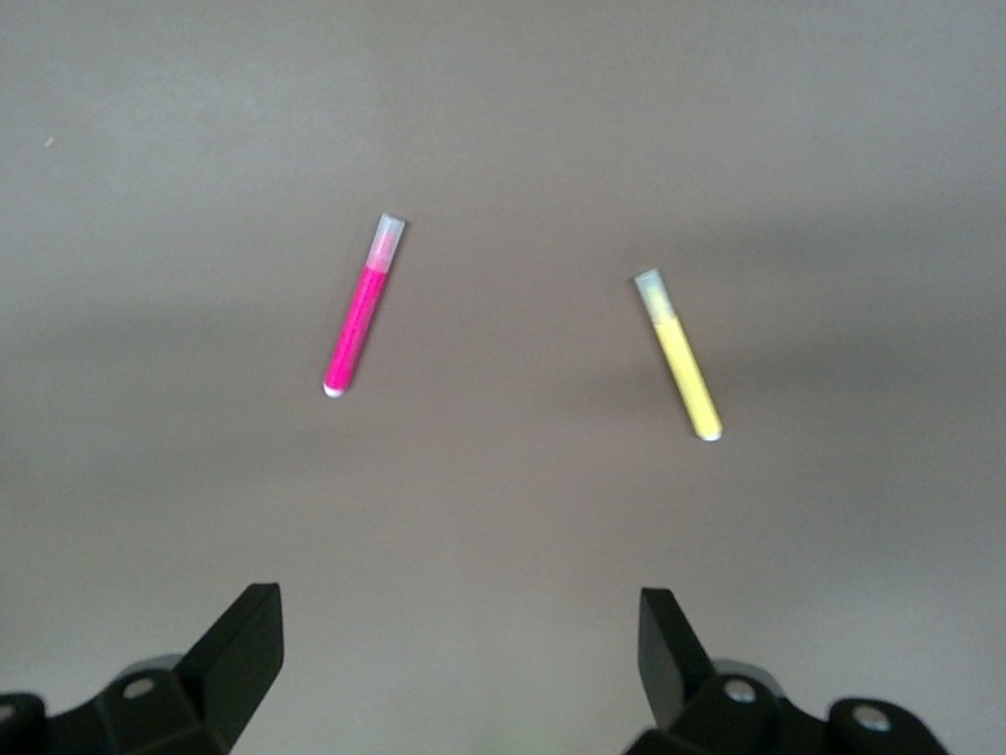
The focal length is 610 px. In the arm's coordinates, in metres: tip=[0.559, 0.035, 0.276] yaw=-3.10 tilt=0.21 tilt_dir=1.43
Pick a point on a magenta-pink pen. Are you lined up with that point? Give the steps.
Magenta-pink pen: pixel (389, 228)
Where the gripper would land: (501, 339)
Offset right in the image ~ -0.071 m
Offset up in the image ~ 0.077 m
Image right, in the arm's axes = (cos(yaw), sin(yaw)) = (cos(-3.10), sin(-3.10)) = (-0.999, -0.042)
Image up, in the arm's axes = (-sin(yaw), cos(yaw)) = (0.042, -0.999)
Move = offset right * image right + offset up * image up = -0.071 * (-0.999, -0.042) + 0.077 * (0.042, -0.999) = (0.074, -0.074) m
Target = tip + move = (0.559, 0.035) + (0.074, -0.074) = (0.633, -0.039) m
Length of the move = sqrt(0.074**2 + (-0.074)**2) = 0.105 m
Lined up (within 0.02 m)? 0.105 >= 0.02, so no
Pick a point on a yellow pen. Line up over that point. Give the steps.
Yellow pen: pixel (668, 329)
Where the gripper would land: (501, 339)
Offset right in the image ~ 0.114 m
Offset up in the image ~ 0.007 m
Image right, in the arm's axes = (cos(yaw), sin(yaw)) = (cos(-3.10), sin(-3.10)) = (-0.999, -0.042)
Image up, in the arm's axes = (-sin(yaw), cos(yaw)) = (0.042, -0.999)
Move = offset right * image right + offset up * image up = 0.114 * (-0.999, -0.042) + 0.007 * (0.042, -0.999) = (-0.114, -0.012) m
Target = tip + move = (0.559, 0.035) + (-0.114, -0.012) = (0.445, 0.023) m
Length of the move = sqrt((-0.114)**2 + (-0.012)**2) = 0.115 m
Already lined up (within 0.02 m)? 0.115 >= 0.02, so no
